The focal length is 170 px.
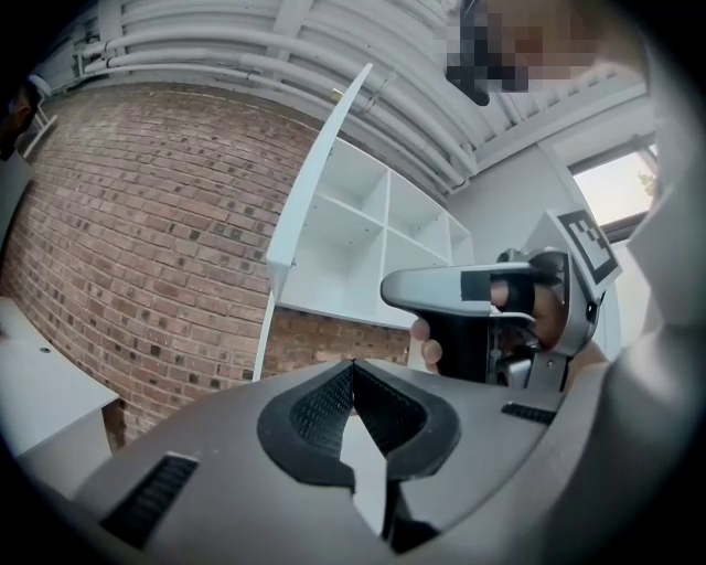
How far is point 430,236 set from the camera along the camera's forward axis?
2.860 ft

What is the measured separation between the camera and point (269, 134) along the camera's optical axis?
715mm

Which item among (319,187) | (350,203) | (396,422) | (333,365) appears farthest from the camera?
(350,203)

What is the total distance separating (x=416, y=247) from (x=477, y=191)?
1296 mm

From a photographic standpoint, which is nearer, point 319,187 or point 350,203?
point 319,187

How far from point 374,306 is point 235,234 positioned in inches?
23.93

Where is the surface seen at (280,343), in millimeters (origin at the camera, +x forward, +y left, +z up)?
(606, 281, -255)

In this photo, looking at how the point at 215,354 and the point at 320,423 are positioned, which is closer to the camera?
the point at 320,423

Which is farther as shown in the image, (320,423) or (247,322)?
(247,322)

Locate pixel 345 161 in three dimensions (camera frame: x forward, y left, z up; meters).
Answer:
(0.630, 0.026, 0.508)

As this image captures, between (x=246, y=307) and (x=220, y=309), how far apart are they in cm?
10.1

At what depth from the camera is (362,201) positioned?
80.5 centimetres

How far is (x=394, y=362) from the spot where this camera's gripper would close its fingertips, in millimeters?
893

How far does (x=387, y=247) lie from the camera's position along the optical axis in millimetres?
691

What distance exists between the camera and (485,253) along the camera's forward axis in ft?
3.621

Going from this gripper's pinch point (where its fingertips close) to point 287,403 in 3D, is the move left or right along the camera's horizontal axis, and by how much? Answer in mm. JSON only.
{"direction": "left", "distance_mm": 35}

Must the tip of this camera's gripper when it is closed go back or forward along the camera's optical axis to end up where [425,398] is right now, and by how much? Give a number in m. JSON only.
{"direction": "back", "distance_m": 0.052}

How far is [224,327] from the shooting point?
516 mm

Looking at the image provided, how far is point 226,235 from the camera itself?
567 millimetres

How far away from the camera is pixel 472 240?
1226mm

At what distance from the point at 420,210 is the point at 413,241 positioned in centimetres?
35.2

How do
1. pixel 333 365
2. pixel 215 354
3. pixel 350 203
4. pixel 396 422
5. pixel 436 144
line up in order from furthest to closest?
1. pixel 436 144
2. pixel 350 203
3. pixel 215 354
4. pixel 333 365
5. pixel 396 422

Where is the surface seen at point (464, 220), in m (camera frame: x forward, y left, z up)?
(1.322, -1.047, 0.550)

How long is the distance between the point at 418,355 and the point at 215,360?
2.896ft

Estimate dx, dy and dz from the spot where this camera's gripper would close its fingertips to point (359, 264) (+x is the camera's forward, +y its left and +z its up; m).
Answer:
(0.531, -0.020, 0.113)

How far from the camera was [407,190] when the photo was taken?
0.737 m

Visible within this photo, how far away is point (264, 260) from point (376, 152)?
1204 mm
